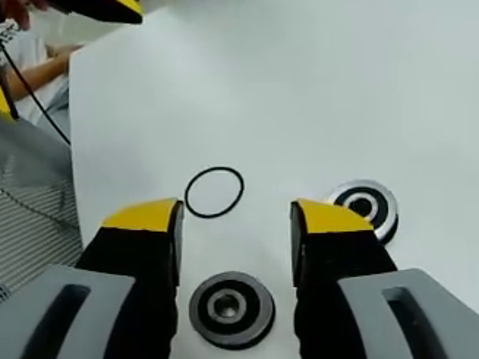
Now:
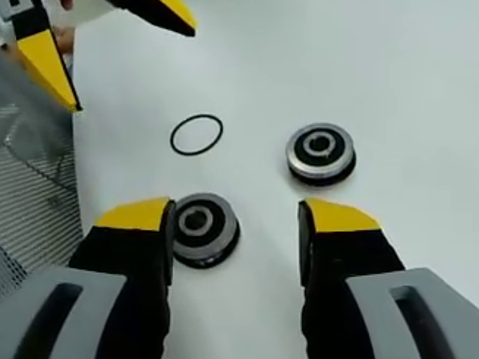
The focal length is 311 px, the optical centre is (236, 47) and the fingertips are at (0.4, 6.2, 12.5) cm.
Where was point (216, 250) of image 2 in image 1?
[249, 337]
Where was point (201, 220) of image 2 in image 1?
[233, 309]
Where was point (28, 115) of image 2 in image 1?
[23, 159]
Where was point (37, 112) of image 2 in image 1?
[32, 155]
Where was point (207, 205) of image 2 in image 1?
[237, 288]
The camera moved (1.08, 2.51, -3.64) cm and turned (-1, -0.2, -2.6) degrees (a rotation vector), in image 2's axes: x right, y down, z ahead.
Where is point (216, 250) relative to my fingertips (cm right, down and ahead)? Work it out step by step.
In image 1: (249, 337)
Lens distortion: too large to triangulate
Estimated depth ~ 13.2 cm
Right of the camera ~ -1.0 cm
Down from the camera ~ 10.2 cm
Offset = (right, down, depth) - fingertips = (-1.0, 10.2, 13.2) - (0.4, 6.2, 12.5) = (-1.4, 4.0, 0.7) cm
If I closed now, would that point be between the fingertips? no
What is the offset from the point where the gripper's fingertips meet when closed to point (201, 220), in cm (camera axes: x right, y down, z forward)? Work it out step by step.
In image 1: (233, 309)
Lens distortion: too large to triangulate
Estimated depth ~ 14.7 cm
Right of the camera ~ -1.9 cm
Down from the camera ~ 9.3 cm
Offset = (right, down, depth) - fingertips = (-1.9, 9.3, 14.7) - (0.4, 6.2, 12.5) = (-2.3, 3.1, 2.2) cm
If I closed now, would that point be between the fingertips? no
